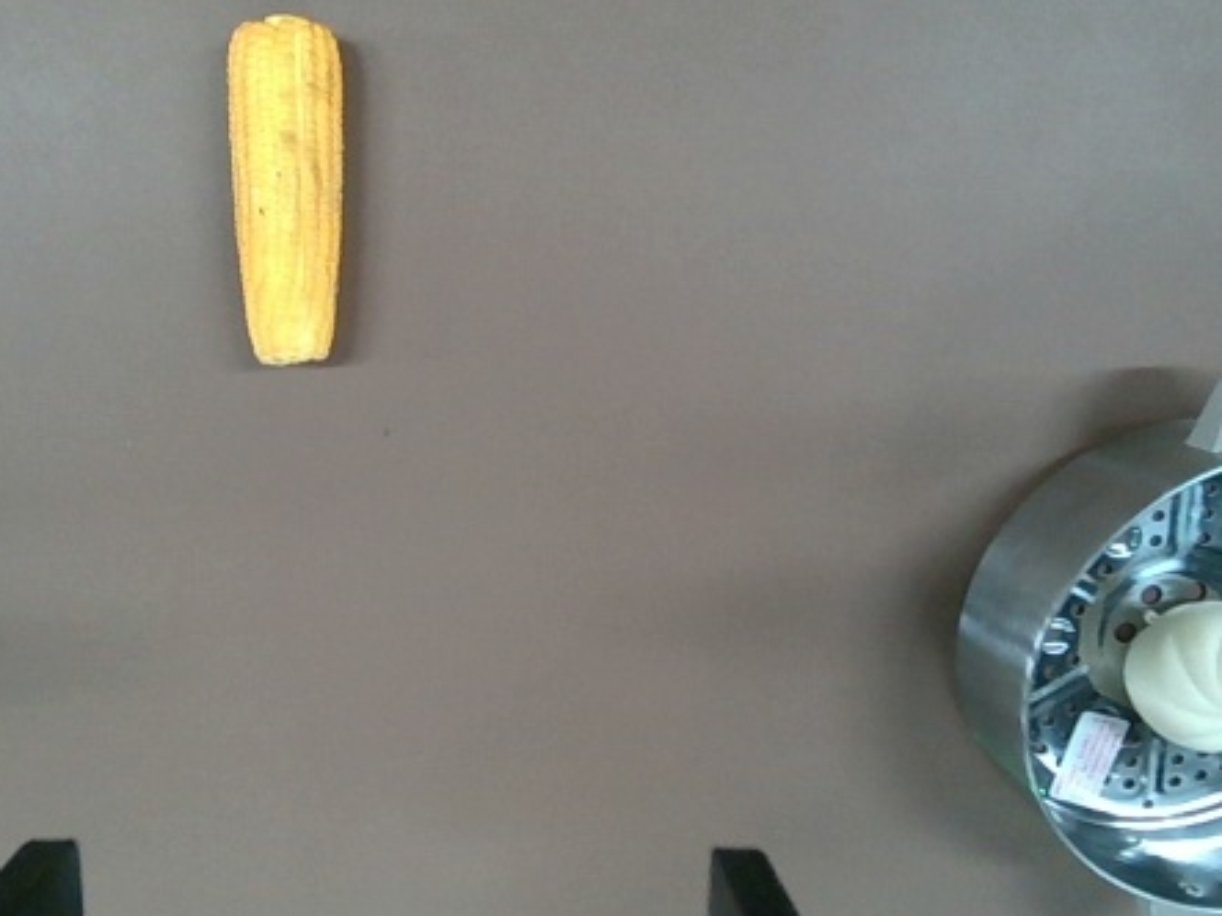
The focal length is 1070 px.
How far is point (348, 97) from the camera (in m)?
0.512
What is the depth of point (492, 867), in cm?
61.4
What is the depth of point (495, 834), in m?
0.609
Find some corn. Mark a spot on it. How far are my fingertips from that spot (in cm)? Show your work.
Where the fingertips would meet: pixel (405, 873), depth ≈ 16.4 cm
Corn: pixel (288, 155), depth ≈ 47.7 cm
Ahead = object depth - fingertip depth = 47.7 - 16.4 = 31.3 cm
Right of the fingertips ≈ -7.3 cm
Down from the fingertips ≈ -20.7 cm
Distance = sqrt(ahead^2 + right^2 + down^2) = sqrt(31.3^2 + (-7.3)^2 + (-20.7)^2) = 38.2 cm
